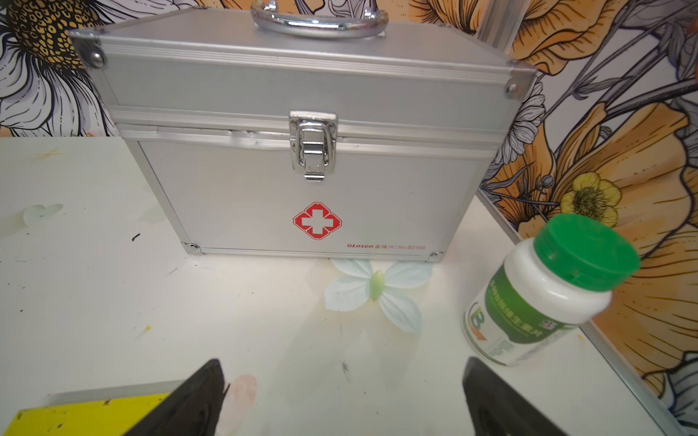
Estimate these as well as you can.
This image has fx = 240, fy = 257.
- From the camera, how far is the spot at pixel (306, 202)? (Unit: cm) Answer in a sentence.
- The distance between the lens and the spot at pixel (306, 202) is 20.6 cm.
- Tell me the distance from the viewpoint to the spot at pixel (296, 297). (Unit: cm) Answer in a sentence.
- The range from the camera to the spot at pixel (296, 297) is 22.1 cm.
- Estimate the distance from the camera to the spot at pixel (325, 124). (Unit: cm) Answer in a sentence.
- Looking through the camera, the spot at pixel (325, 124) is about 16.1 cm away.
- What's the 3D distance the spot at pixel (101, 43) to the spot at pixel (296, 297)? (Unit: cm) Answer in a sentence.
- The spot at pixel (101, 43) and the spot at pixel (296, 297) are 19.9 cm apart.
